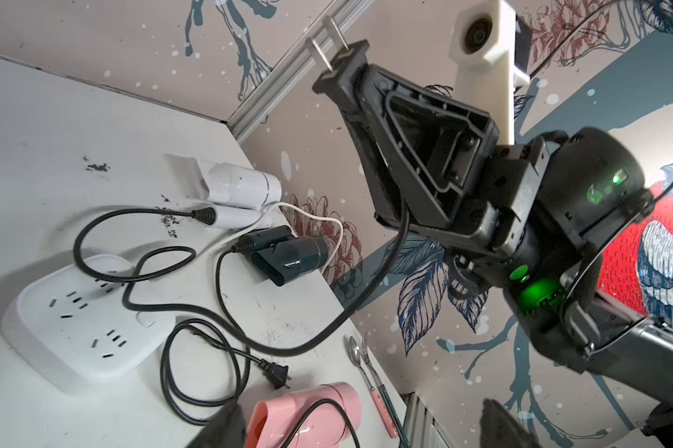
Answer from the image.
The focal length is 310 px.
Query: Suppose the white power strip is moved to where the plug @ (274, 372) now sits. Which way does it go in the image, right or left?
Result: right
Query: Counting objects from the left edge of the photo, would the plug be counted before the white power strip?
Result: no
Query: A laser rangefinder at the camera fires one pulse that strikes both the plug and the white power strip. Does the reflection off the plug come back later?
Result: yes
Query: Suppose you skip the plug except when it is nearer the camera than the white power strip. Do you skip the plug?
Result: yes
